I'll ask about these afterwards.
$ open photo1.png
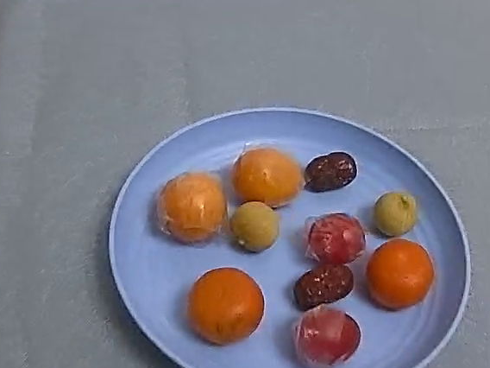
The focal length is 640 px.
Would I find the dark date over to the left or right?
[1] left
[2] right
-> 2
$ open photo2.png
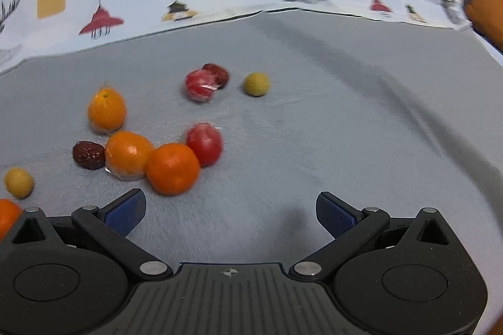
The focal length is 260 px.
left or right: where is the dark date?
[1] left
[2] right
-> 1
